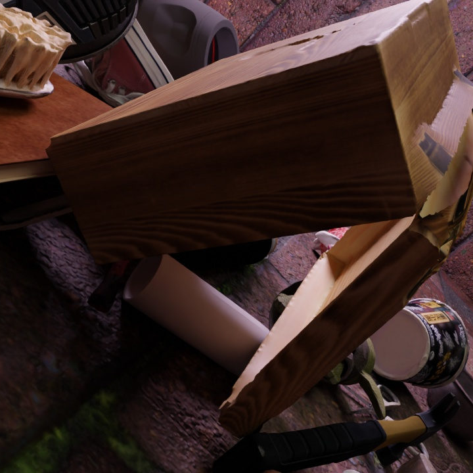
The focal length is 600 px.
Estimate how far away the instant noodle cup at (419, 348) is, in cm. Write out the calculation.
Endpoints: (370, 339), (468, 339)
Physical size ≈ 14.4 cm
Size in the image = 468 - 370 = 98 px
Distance from the camera = focal length · physical size / size in the image = 600 · 14.4 / 98 = 88.2 cm
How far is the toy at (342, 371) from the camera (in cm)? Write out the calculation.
Endpoints: (271, 305), (383, 400)
Physical size ≈ 16.7 cm
Size in the image = √((383 - 271)² + (400 - 305)²) = 147 px
Distance from the camera = focal length · physical size / size in the image = 600 · 16.7 / 147 = 68.2 cm
